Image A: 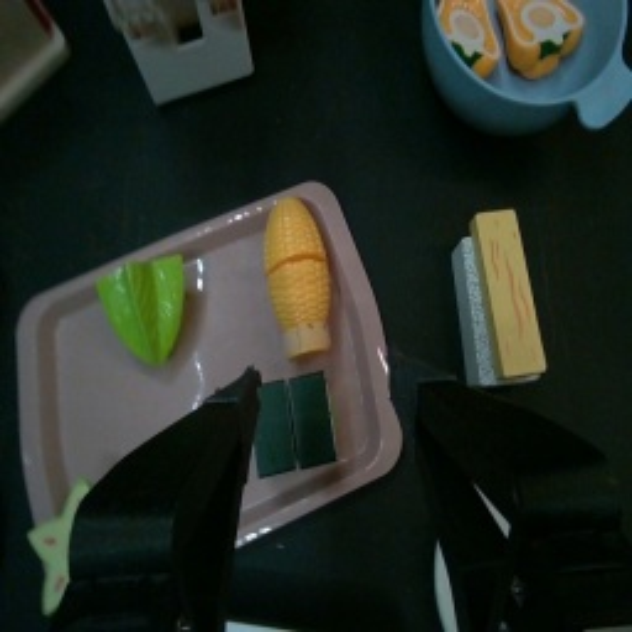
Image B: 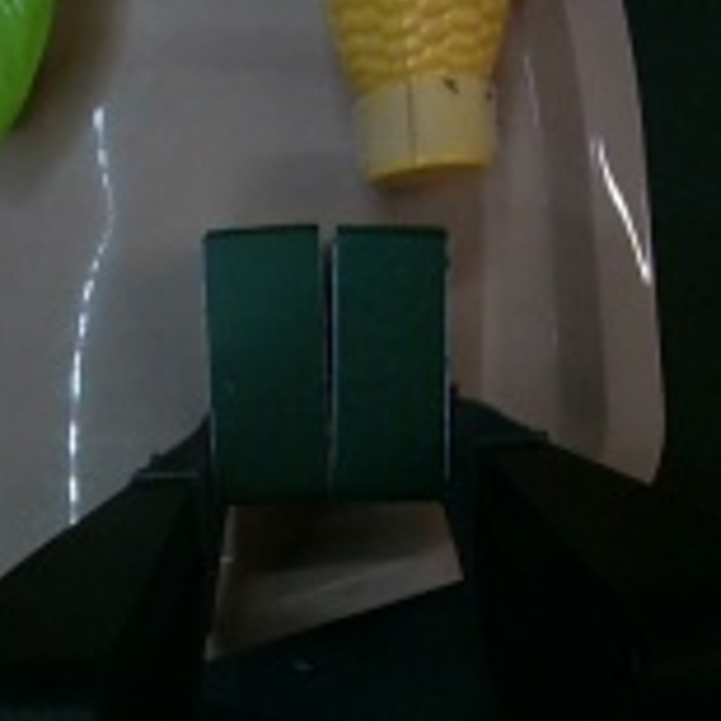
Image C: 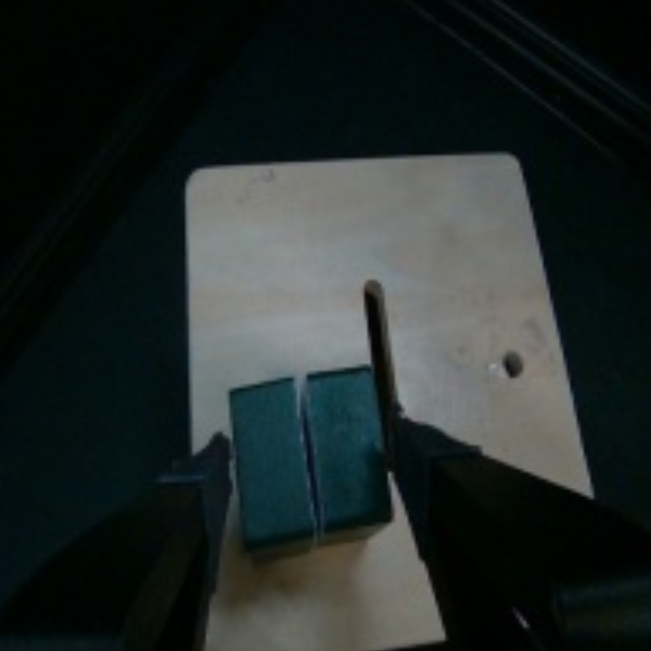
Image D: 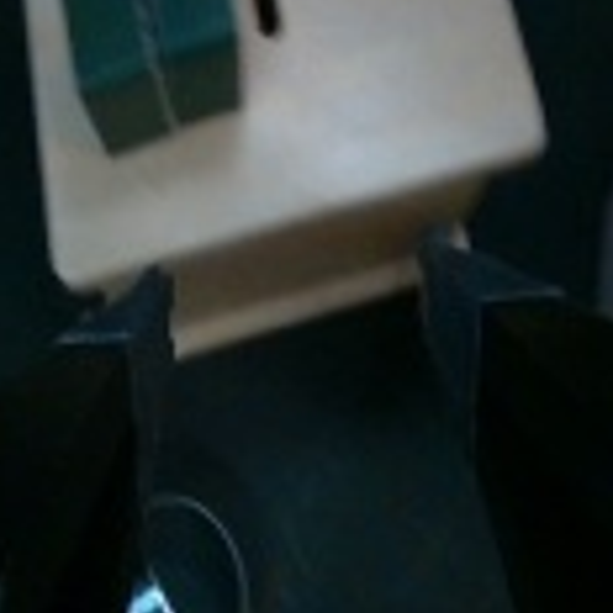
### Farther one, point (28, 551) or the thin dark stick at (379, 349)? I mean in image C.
point (28, 551)

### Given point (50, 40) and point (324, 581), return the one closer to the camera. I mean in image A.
point (324, 581)

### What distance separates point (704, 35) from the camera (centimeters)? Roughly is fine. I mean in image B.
~17cm

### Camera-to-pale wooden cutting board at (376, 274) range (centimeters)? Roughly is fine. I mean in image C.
~22cm

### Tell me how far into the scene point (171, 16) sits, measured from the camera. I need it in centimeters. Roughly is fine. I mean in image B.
~16cm

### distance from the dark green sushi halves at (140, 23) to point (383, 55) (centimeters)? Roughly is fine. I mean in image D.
~8cm

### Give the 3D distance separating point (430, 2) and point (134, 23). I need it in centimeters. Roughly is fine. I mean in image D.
~10cm

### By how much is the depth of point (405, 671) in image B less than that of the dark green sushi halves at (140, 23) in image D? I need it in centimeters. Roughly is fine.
4cm

